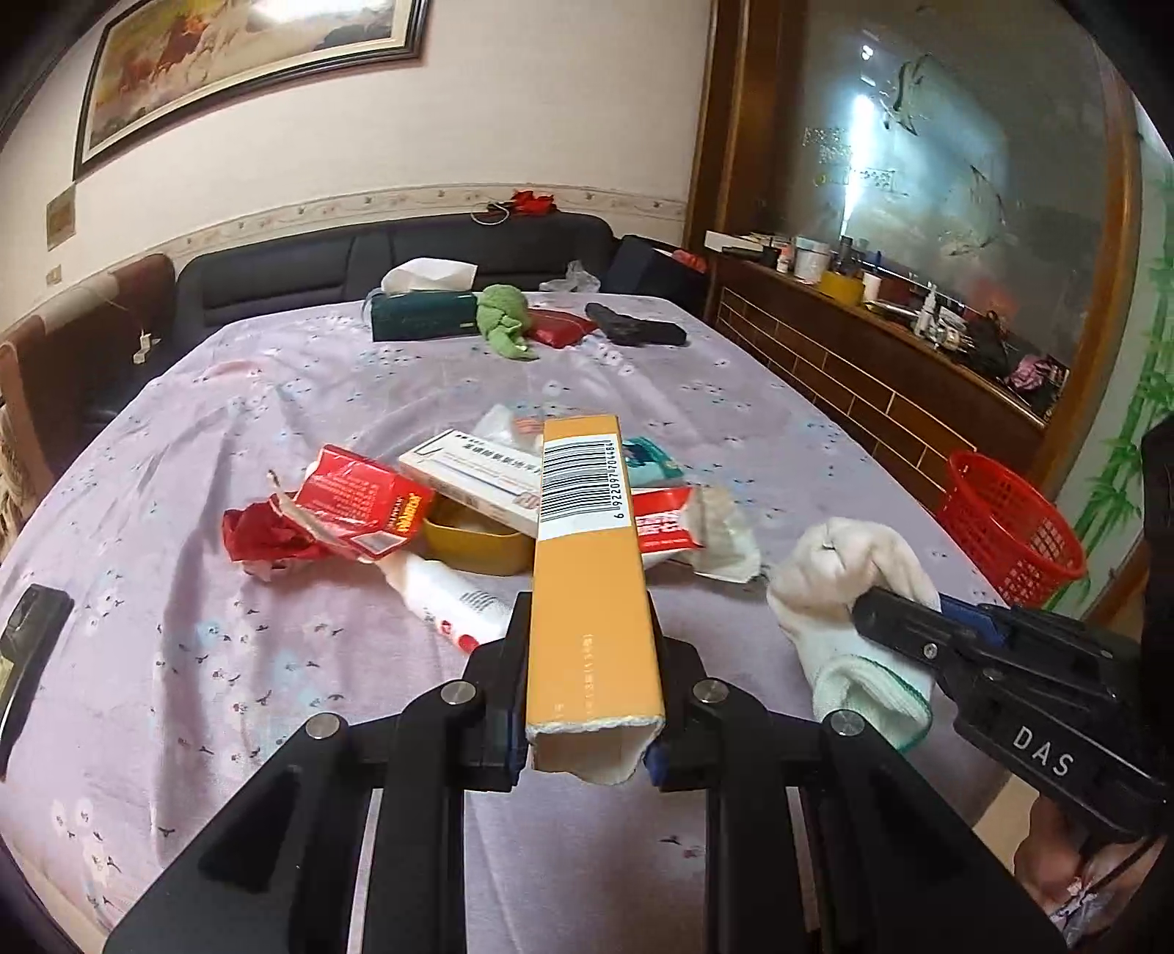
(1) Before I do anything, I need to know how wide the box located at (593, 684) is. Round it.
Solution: 0.02 meters
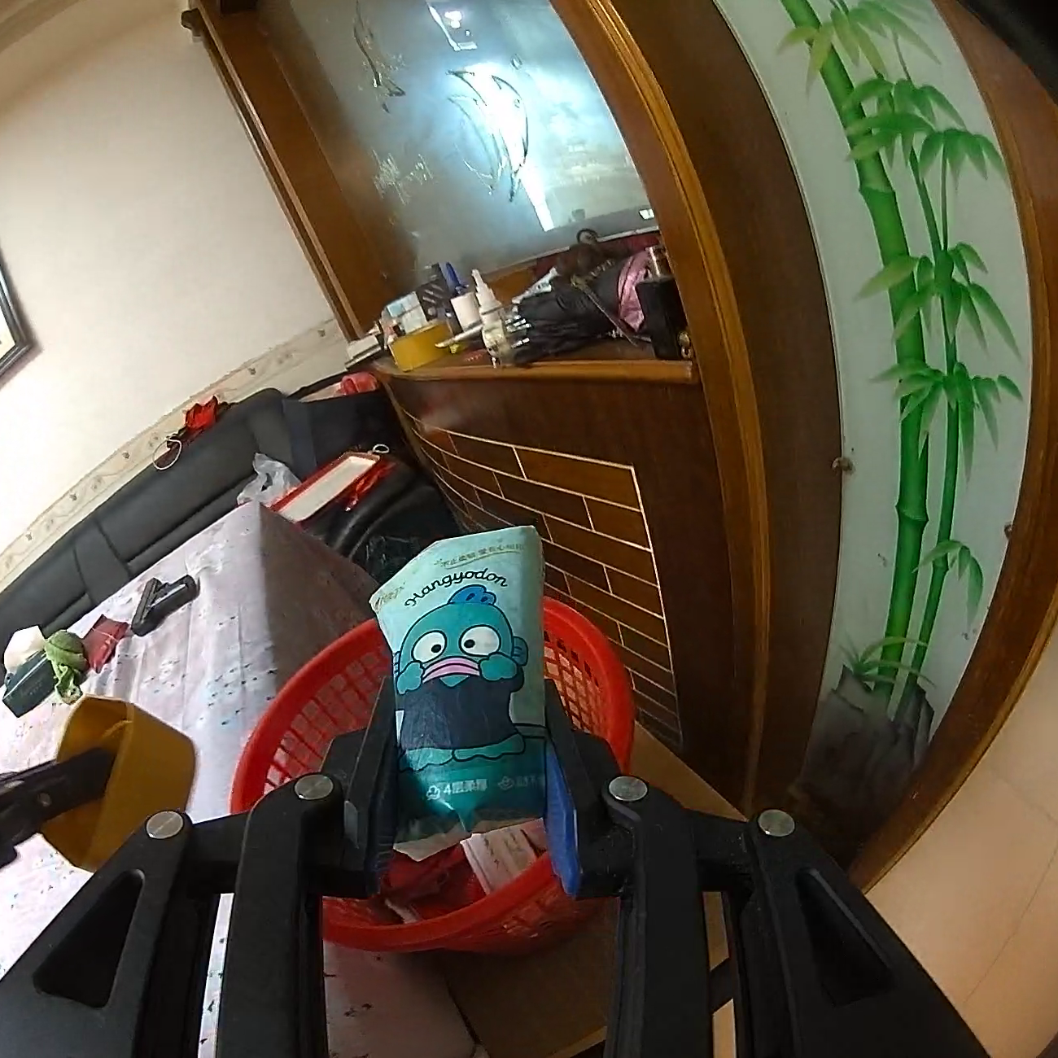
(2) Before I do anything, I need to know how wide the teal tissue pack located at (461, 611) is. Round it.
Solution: 0.03 meters
